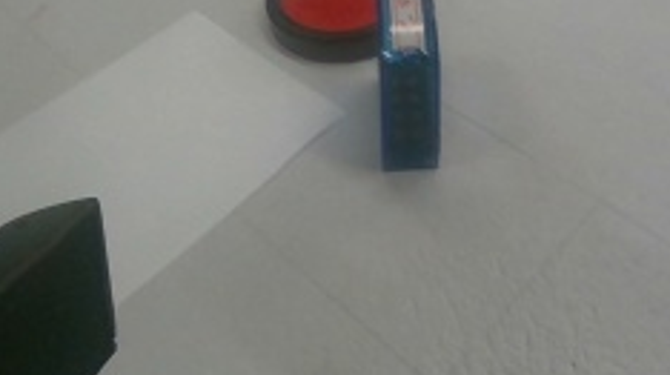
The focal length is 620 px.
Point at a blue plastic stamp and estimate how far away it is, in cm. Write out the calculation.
Position in the image: (408, 58)
Edge pixels: (382, 71), (439, 71)
Span in pixels = 439 − 382 = 57 px
Real span ≈ 1.8 cm
Depth = focal length × real span ÷ span in pixels = 620 × 1.8 ÷ 57 = 19.6 cm
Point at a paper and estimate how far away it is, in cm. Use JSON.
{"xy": [176, 130], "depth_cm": 25.6}
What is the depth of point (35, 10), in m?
0.31
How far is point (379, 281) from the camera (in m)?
0.21
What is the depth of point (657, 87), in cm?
25.3
